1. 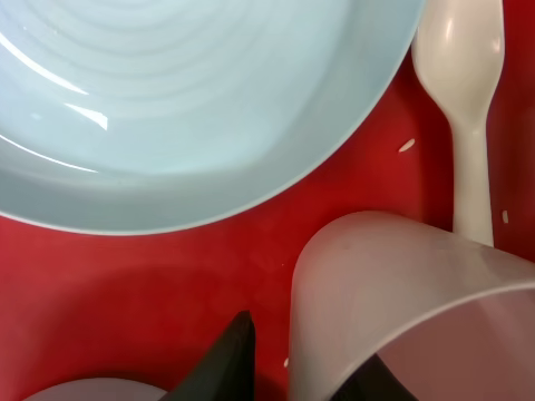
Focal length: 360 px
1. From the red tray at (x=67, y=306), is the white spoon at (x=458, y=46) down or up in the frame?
up
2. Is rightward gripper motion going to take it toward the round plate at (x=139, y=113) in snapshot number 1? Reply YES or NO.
NO
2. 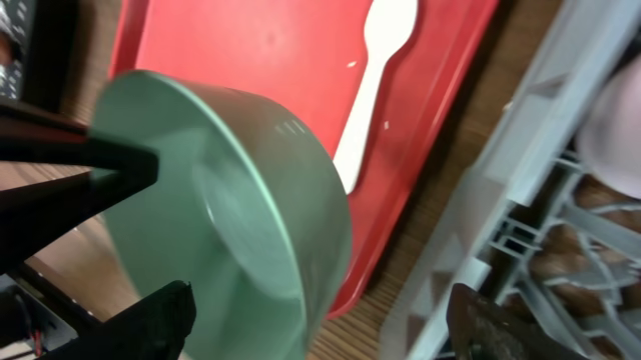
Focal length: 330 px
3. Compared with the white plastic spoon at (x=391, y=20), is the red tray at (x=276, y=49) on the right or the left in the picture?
left
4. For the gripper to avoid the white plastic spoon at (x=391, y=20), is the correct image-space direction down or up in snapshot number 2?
down
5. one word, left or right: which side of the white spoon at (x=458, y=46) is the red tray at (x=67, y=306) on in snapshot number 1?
left
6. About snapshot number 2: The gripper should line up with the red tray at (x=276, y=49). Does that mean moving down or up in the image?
up
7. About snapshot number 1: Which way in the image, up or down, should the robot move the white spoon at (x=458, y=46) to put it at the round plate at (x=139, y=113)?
down
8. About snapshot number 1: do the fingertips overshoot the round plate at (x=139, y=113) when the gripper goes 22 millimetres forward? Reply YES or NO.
NO
